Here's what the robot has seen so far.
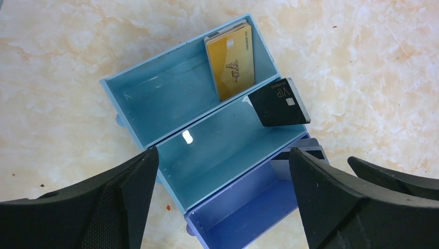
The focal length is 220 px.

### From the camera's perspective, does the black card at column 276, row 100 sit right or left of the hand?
right

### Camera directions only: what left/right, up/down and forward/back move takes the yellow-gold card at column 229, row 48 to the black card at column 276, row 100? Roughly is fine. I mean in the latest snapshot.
6 cm right, 6 cm down, 2 cm forward

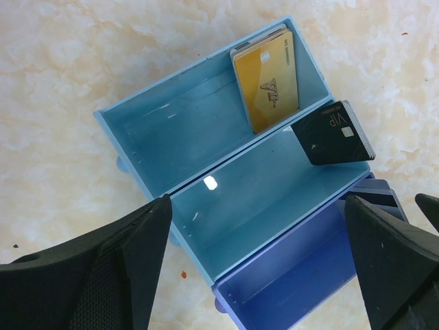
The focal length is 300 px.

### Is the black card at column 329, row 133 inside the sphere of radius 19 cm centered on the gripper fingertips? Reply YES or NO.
YES

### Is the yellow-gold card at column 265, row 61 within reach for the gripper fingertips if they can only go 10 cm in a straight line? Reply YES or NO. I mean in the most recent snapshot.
NO

